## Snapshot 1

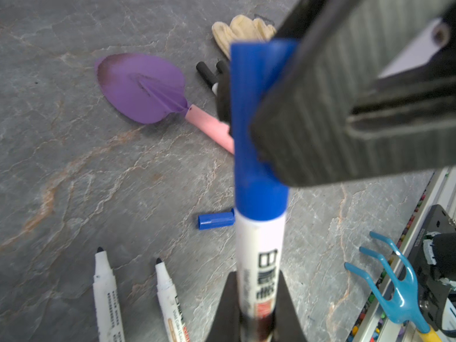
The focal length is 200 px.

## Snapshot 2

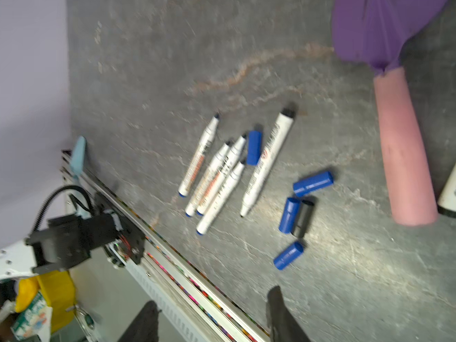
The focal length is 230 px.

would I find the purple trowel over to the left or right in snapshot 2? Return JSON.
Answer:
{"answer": "right"}
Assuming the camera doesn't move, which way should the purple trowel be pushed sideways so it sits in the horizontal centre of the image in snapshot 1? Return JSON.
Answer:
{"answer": "right"}
